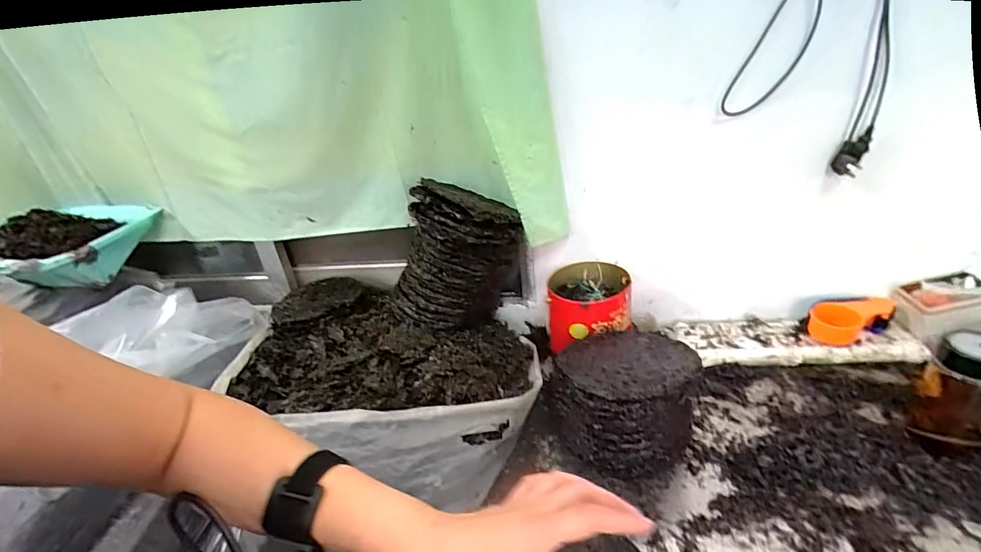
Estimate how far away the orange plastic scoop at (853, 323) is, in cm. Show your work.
Edges: (807, 318), (894, 311)
Real size ≈ 16.5 cm
Apparent size = sqrt((894 - 807)^2 + (318 - 311)^2) = 87 px
Focal length ≈ 440 px
Distance = focal length * real size / apparent size = 440 * 16.5 / 87 = 83.4 cm
